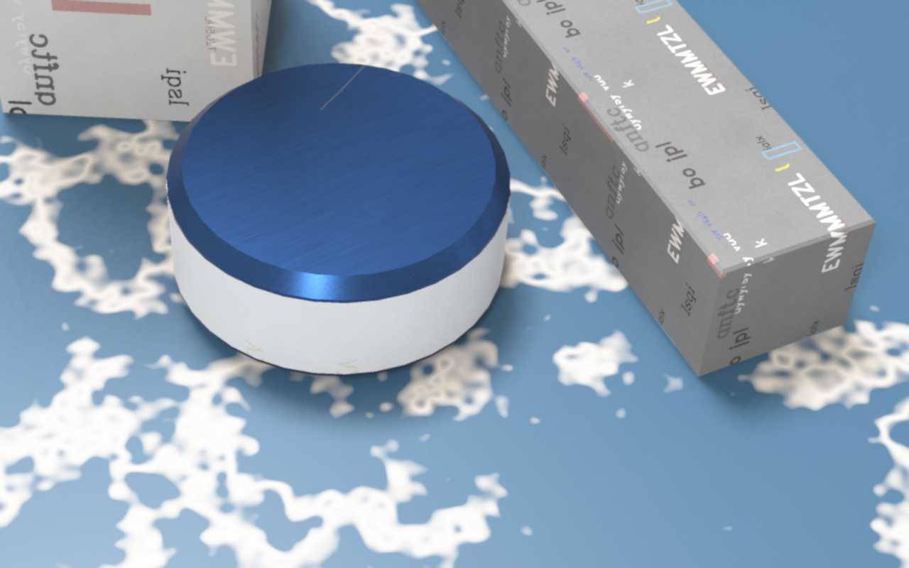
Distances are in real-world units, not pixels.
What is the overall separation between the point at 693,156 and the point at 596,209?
0.04m

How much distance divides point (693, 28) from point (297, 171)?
0.12 meters

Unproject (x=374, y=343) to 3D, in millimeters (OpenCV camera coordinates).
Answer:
(-19, 14, 436)

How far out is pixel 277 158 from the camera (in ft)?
1.48

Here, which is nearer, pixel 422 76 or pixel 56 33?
pixel 56 33

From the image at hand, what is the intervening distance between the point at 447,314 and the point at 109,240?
96mm

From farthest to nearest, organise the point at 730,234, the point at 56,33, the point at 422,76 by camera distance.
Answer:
the point at 422,76, the point at 56,33, the point at 730,234

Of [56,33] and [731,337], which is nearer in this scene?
[731,337]

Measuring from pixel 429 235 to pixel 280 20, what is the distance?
13.5 centimetres

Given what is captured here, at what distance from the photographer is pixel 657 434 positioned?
441 mm

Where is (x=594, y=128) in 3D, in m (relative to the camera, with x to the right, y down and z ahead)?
(0.036, -0.040, 0.466)

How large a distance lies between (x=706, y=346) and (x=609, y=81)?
0.248 ft

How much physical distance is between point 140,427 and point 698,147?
0.503 feet

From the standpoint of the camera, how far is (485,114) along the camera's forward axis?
1.702 feet

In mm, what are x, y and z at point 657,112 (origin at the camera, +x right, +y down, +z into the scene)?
(52, -44, 465)

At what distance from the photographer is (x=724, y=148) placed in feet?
1.50

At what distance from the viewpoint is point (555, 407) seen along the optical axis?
0.45 metres

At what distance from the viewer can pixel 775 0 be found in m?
0.56

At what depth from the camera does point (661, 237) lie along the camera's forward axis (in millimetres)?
450

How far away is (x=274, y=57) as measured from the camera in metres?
0.53

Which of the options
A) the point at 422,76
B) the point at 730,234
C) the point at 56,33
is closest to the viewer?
the point at 730,234

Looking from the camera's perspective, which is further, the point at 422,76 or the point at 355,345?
the point at 422,76

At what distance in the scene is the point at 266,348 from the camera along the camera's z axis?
1.445ft
